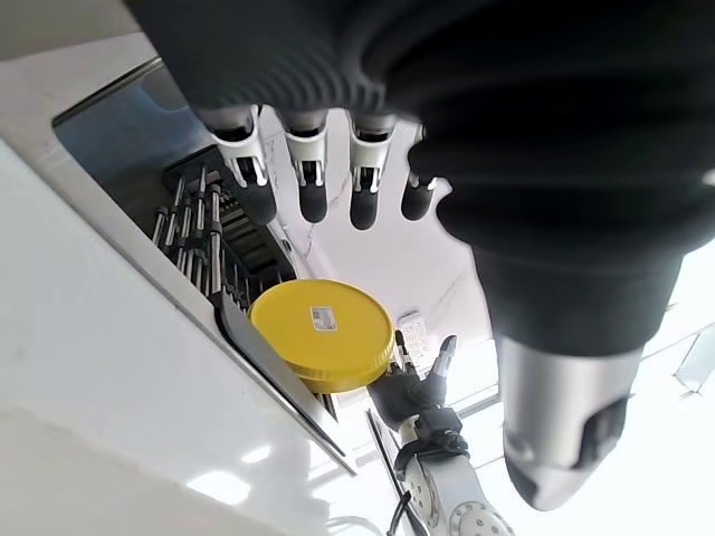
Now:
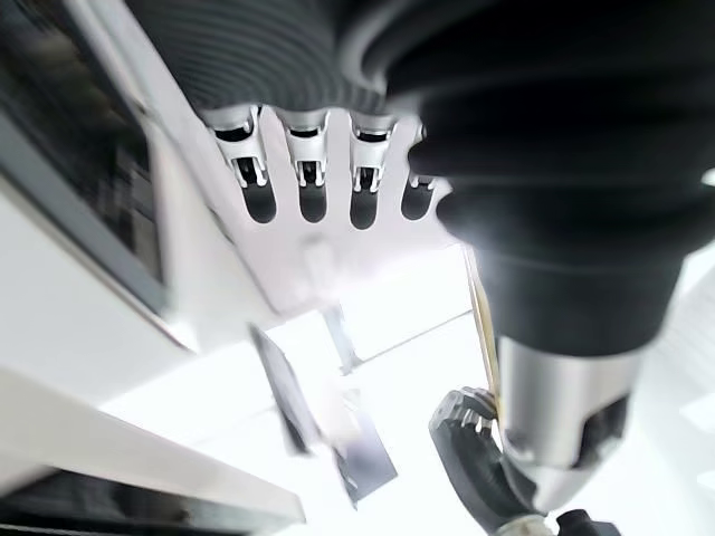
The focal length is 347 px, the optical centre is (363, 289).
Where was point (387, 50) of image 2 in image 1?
on the gripper
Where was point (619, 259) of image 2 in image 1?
on the gripper
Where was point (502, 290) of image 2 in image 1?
on the gripper
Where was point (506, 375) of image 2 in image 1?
on the gripper
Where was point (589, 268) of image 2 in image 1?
on the gripper
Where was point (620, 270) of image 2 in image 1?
on the gripper
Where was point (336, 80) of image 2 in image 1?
on the gripper
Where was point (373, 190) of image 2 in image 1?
on the gripper
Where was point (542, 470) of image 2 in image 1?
on the gripper
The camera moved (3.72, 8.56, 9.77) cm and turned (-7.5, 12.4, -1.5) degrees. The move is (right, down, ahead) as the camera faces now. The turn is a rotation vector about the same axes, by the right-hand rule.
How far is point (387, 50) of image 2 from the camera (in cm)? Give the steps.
Same point in image 1: it moves with the camera, so can't triangulate
Depth ≈ 5.4 cm
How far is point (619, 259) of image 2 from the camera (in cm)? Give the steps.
Same point in image 1: it moves with the camera, so can't triangulate
Depth ≈ 5.7 cm
